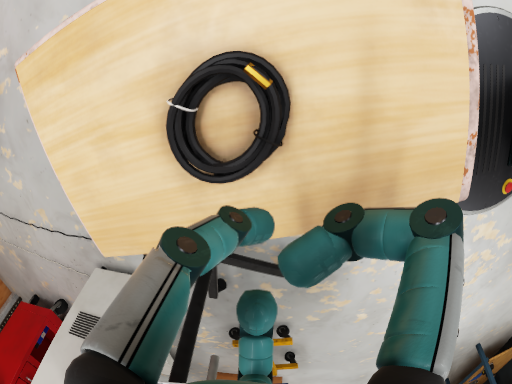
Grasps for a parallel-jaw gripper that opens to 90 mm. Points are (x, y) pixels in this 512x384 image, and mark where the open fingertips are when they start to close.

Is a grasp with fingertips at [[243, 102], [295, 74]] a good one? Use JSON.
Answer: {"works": true}

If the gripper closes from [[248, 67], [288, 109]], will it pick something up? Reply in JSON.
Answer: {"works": false, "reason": "too_narrow"}

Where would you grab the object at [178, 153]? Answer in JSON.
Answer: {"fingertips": [[178, 51], [224, 120]]}

